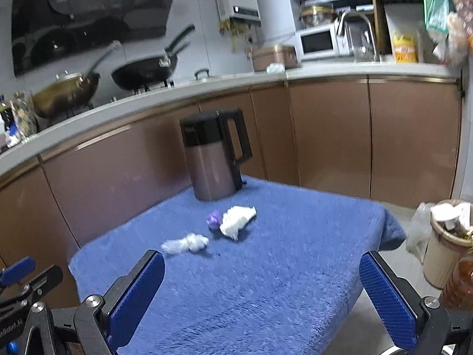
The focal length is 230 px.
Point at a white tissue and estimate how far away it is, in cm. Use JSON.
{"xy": [235, 217], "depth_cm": 46.5}
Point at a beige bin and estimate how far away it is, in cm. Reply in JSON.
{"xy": [446, 248], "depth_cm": 56.2}
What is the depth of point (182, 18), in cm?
113.0
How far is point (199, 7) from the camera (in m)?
1.195
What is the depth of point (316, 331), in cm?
24.6
